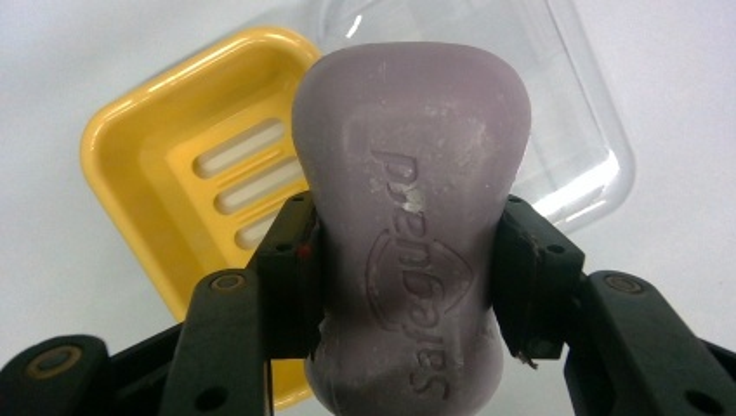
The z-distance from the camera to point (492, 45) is 161 mm.
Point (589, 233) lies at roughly 178 mm from the camera.
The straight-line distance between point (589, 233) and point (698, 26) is 100 mm.
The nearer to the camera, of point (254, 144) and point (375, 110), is point (375, 110).
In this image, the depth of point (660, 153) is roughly 172 mm.
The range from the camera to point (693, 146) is 172 mm.
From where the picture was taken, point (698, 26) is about 163 mm away.
